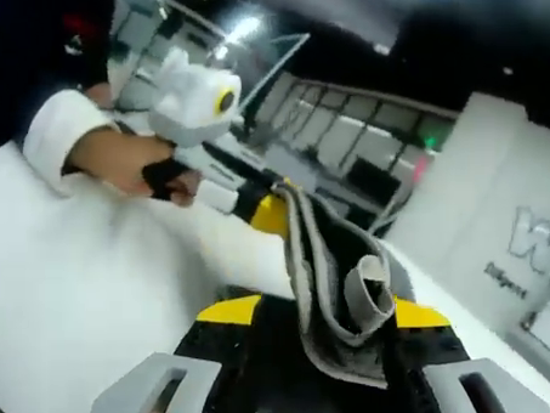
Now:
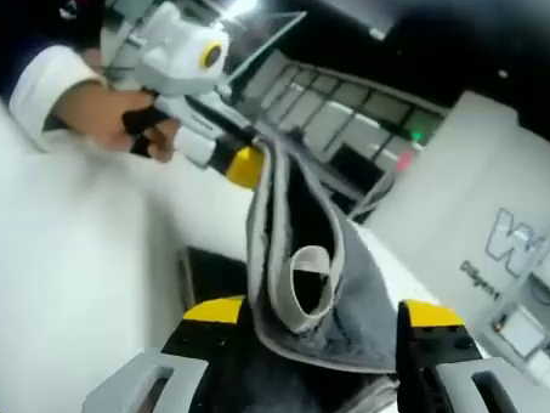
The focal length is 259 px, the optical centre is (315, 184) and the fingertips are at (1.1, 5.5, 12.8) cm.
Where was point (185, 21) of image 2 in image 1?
[194, 62]
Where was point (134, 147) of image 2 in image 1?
[155, 193]
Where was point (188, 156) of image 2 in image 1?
[212, 204]
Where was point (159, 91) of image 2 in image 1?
[176, 142]
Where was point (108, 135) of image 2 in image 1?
[128, 181]
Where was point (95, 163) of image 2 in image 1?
[116, 207]
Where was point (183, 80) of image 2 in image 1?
[200, 128]
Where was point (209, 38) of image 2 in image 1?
[221, 84]
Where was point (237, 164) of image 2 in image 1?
[260, 212]
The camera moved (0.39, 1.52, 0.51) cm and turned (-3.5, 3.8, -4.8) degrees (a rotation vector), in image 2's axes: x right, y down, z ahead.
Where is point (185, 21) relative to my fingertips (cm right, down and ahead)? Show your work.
Match in image 1: (194, 62)
Lens distortion: too large to triangulate
Estimated depth ≈ 16.6 cm
Right of the camera ≈ -11.0 cm
Down from the camera ≈ -13.8 cm
From the fingertips = (right, down, depth) - fingertips = (-11.0, -13.8, 16.6) - (1.1, 5.5, 12.8) = (-12.1, -19.3, 3.8) cm
If I closed now, would that point be between the fingertips? no
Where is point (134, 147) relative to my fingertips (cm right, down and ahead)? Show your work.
Match in image 1: (155, 193)
Lens distortion: too large to triangulate
Estimated depth ≈ 21.8 cm
Right of the camera ≈ -18.8 cm
Down from the camera ≈ -3.8 cm
From the fingertips = (right, down, depth) - fingertips = (-18.8, -3.8, 21.8) - (1.1, 5.5, 12.8) = (-19.9, -9.3, 9.0) cm
If I closed now, would that point be between the fingertips? no
